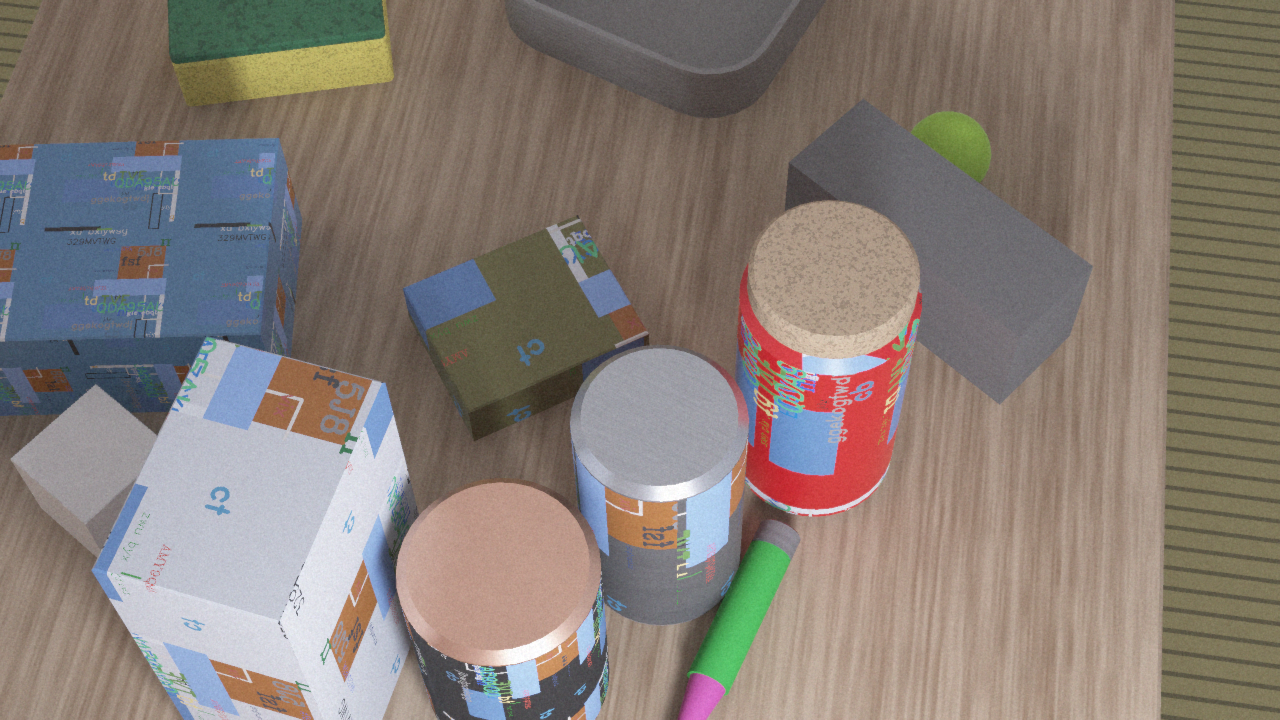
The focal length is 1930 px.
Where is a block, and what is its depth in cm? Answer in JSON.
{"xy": [961, 245], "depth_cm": 82.4}
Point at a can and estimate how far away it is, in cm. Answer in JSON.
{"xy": [662, 479], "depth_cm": 69.6}
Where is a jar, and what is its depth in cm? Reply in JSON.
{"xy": [825, 353], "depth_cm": 70.7}
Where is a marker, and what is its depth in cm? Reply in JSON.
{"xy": [738, 618], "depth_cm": 78.0}
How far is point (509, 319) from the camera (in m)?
0.844
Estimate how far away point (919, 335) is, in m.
0.862
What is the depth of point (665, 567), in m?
0.745
